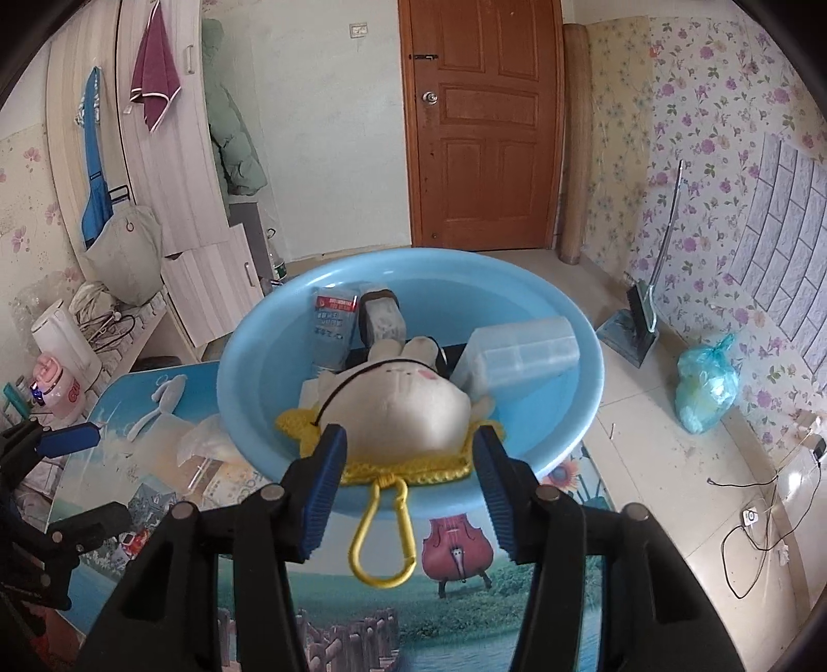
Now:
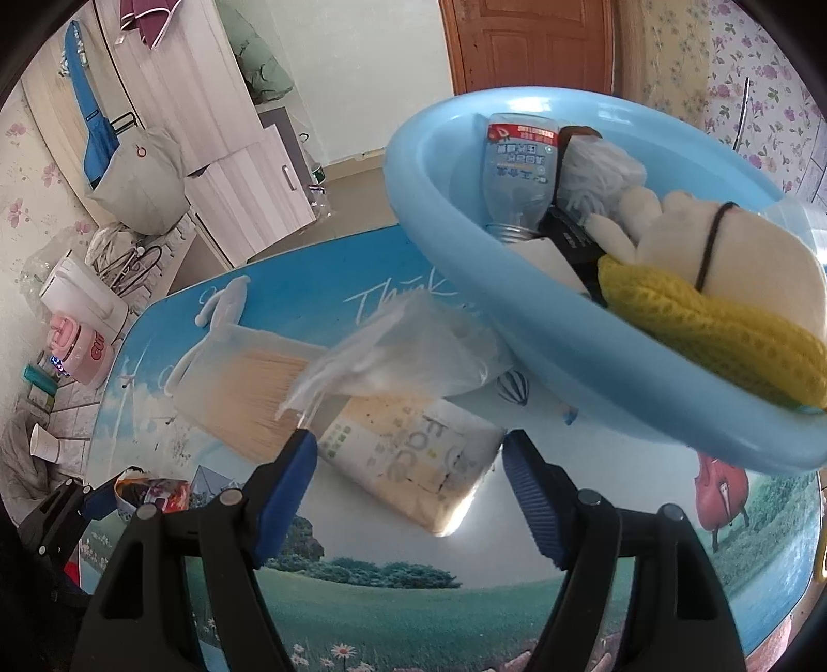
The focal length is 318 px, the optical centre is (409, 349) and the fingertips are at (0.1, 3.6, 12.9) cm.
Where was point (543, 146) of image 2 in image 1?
[342, 312]
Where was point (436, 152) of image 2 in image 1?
[267, 329]
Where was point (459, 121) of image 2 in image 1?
[297, 295]
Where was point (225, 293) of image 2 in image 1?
[171, 384]
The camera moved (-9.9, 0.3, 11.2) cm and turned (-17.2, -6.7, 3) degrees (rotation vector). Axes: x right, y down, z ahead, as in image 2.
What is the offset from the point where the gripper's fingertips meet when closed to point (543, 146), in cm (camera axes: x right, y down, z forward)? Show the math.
Match in image 1: (342, 312)
Lens distortion: too large to triangulate
Estimated depth ~ 13.2 cm
Right of the camera ~ 7.1 cm
Down from the camera ~ -10.8 cm
Offset = (right, down, depth) - fingertips = (7.1, -10.8, 13.2) - (0.1, 3.6, 12.9) = (7.0, -14.4, 0.3) cm
Between the fingers? no
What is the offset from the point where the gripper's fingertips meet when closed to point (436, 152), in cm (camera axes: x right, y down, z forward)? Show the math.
Match in image 1: (267, 329)
Lens distortion: too large to triangulate
Estimated depth ~ 11.8 cm
Right of the camera ~ 1.2 cm
Down from the camera ~ -8.5 cm
Offset = (right, down, depth) - fingertips = (1.2, -8.5, 11.8) - (0.1, 3.6, 12.9) = (1.1, -12.1, -1.1) cm
Between the fingers? no
